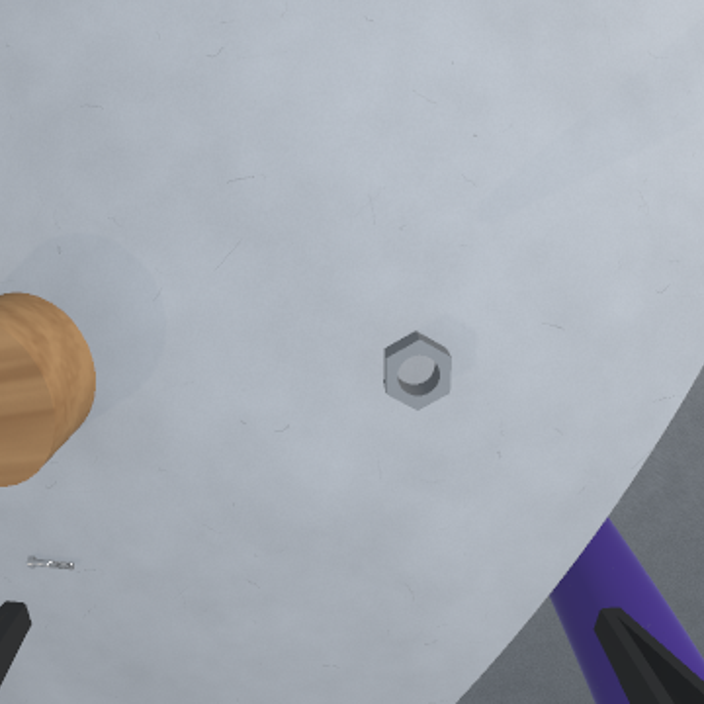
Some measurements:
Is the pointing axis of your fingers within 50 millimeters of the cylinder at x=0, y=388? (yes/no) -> No.
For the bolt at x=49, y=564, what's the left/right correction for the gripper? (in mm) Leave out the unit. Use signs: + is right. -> -104
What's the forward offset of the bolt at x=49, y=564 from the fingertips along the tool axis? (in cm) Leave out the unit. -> 10.4
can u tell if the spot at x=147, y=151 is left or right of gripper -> left
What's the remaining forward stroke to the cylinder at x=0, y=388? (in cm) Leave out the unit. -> 7.4
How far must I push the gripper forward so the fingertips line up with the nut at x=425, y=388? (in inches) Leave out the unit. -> 3.8
